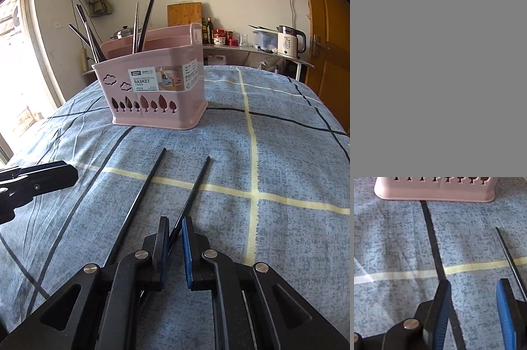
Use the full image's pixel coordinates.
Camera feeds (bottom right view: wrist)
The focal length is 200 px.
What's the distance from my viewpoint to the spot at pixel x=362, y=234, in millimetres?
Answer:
180
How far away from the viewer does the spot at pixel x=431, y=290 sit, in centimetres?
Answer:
16.3
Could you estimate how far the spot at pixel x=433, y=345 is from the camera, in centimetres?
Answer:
7.7
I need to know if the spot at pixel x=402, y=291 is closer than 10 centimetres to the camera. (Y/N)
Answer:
N
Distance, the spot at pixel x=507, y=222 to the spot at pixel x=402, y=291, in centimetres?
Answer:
13.9
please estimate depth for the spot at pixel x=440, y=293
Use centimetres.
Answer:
11.0
